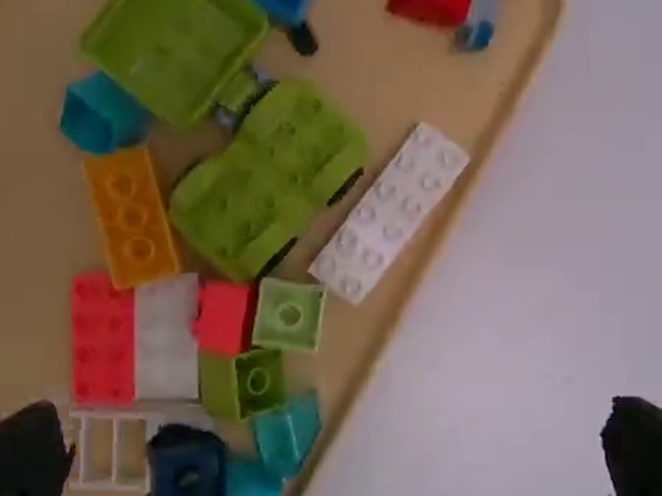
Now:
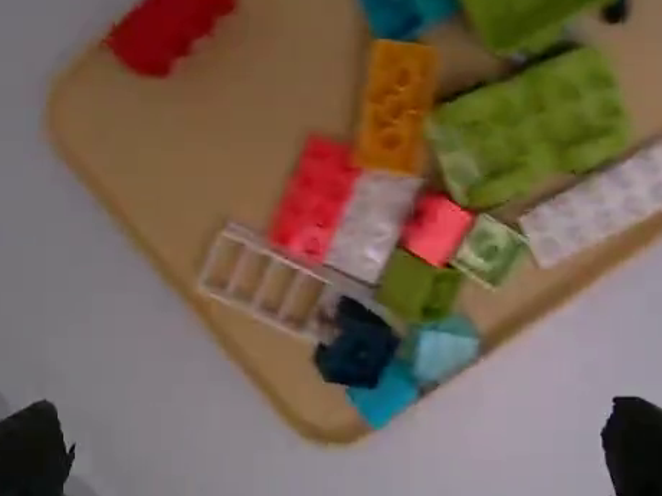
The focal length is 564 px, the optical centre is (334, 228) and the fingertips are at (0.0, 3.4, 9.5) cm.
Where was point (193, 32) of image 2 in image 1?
out of view
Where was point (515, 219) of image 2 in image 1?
[305, 271]
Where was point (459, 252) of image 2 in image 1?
[257, 328]
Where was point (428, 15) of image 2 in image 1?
[113, 119]
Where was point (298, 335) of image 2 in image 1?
[140, 487]
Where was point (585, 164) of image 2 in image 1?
[335, 188]
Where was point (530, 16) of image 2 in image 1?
[214, 78]
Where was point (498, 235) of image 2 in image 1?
[291, 294]
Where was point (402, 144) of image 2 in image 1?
[153, 247]
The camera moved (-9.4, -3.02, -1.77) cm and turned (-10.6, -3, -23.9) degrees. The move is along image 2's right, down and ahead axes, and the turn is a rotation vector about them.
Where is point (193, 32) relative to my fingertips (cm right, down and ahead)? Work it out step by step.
Same point in image 1: out of view, so can't triangulate
Estimated depth ≈ 28.7 cm
Right of the camera = (x − centre x) × depth / focal length = (193 − 334) × 28.7 / 564 = -7.2 cm
Down from the camera = (y − centre y) × depth / focal length = (32 − 228) × 28.7 / 564 = -10.0 cm
From the fingertips = (right, down, depth) − fingertips = (-7.2, -10.0, 28.7) − (0.0, 3.4, 9.5) = (-7.2, -13.4, 19.2) cm
Between the fingers? no
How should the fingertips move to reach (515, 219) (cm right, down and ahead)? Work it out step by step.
Same point in image 1: (305, 271)
Lens distortion: small
Without the rotation = (305, 271) rotated by (10.6, 3, 23.9) degrees = (340, 160)
Parallax in x = 340 − 515 = -175 px
Pixels from centre = 340 − 334 = 6 px
Depth = (focal length × move right − pixels from centre × move ahead) / parallax = (564 × (-9.4) − 6 × (-1.77)) / (-175) = (-5301.6 − (-10.62)) / (-175) = -5290.98 / (-175) = 30.2 cm
Right of the camera = (x − centre x) × depth / focal length = (515 − 334) × 30.2 / 564 = 9.7 cm
Down from the camera = (y − centre y) × depth / focal length = (219 − 228) × 30.2 / 564 = -0.5 cm
From the fingertips = (right, down, depth) − fingertips = (9.7, -0.5, 30.2) − (0.0, 3.4, 9.5) = (9.7, -3.9, 20.7) cm
Between the fingers? no
